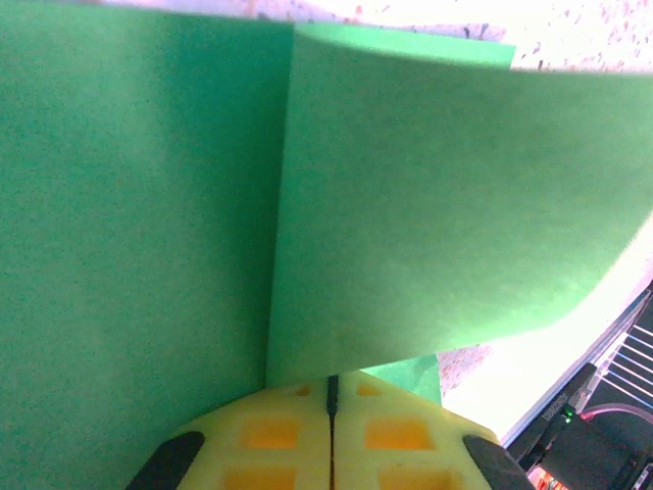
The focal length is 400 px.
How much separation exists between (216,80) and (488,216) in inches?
1.90

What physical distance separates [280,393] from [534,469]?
402mm

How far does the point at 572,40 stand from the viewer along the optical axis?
3.90 inches

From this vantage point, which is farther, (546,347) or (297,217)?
(546,347)

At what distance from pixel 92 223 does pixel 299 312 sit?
0.038 metres

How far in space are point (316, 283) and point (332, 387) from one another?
0.022 metres

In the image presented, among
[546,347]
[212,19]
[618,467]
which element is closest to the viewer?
[212,19]

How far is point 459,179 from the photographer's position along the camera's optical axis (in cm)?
6.2

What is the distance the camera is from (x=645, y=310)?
57.0 cm

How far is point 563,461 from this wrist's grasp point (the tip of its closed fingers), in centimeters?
37.1

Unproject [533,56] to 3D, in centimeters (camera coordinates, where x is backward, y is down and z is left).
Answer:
(-9.1, -4.3, -4.8)

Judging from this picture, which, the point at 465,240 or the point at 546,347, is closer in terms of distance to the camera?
the point at 465,240

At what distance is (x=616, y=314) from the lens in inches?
16.89

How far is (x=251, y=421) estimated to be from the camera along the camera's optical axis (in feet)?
0.221

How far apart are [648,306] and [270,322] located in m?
0.691

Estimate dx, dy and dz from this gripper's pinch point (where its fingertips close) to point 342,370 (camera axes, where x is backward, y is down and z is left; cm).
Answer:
(1.2, -0.9, -0.2)

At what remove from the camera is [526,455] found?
1.196 ft

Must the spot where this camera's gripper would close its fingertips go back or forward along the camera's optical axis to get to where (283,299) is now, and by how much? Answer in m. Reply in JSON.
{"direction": "back", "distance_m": 0.022}

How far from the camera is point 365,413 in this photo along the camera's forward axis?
0.226 feet

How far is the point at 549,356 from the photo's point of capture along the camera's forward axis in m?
0.278

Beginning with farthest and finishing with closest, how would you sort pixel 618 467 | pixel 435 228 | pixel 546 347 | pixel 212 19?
pixel 618 467
pixel 546 347
pixel 435 228
pixel 212 19

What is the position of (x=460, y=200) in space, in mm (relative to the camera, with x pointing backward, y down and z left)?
(-65, -7, -22)

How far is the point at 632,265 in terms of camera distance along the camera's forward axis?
33.7 cm

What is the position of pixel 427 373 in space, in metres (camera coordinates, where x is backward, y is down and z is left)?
(-0.129, 0.042, -0.033)

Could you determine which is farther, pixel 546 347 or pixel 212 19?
pixel 546 347

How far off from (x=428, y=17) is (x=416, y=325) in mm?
56

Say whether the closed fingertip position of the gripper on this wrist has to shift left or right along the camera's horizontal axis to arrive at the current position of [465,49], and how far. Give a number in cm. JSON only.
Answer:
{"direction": "right", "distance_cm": 2.5}
